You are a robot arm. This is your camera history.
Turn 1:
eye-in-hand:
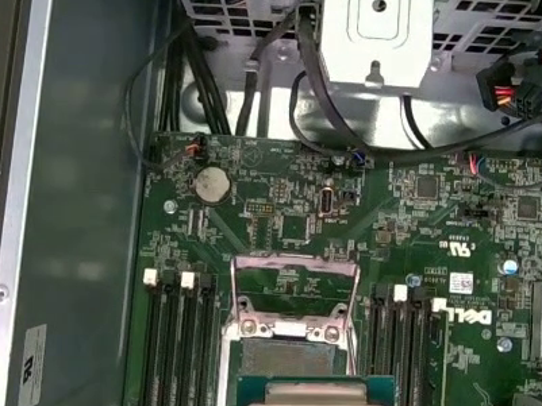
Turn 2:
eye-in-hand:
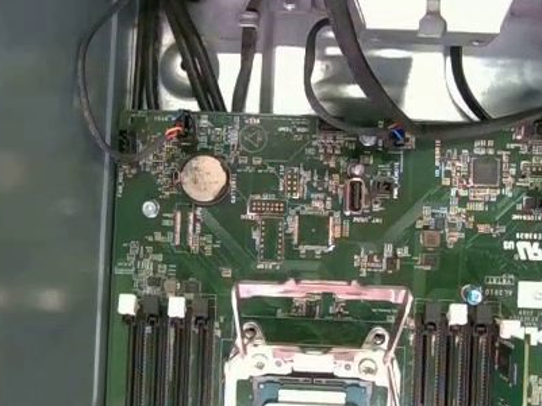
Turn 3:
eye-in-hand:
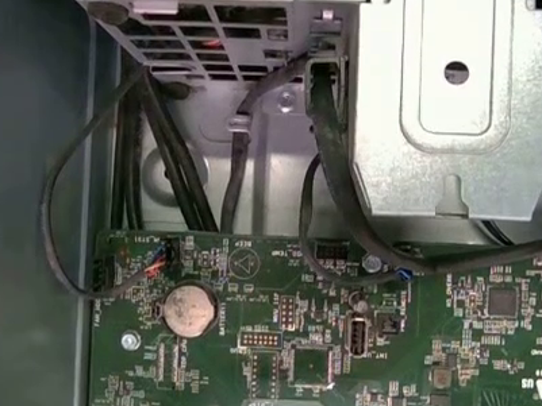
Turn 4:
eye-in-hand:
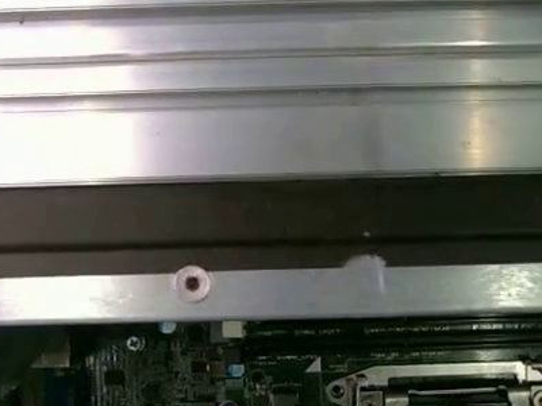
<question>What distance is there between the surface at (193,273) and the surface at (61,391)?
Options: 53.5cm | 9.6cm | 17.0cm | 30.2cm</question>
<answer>17.0cm</answer>
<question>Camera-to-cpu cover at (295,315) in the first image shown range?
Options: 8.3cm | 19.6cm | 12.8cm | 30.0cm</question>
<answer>30.0cm</answer>
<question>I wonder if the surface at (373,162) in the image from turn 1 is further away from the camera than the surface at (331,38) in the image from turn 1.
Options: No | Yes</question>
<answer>Yes</answer>
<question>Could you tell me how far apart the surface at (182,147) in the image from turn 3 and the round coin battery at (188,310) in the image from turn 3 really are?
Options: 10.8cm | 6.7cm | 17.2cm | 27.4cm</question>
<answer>6.7cm</answer>
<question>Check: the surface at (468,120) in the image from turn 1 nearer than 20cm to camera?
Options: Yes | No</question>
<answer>No</answer>
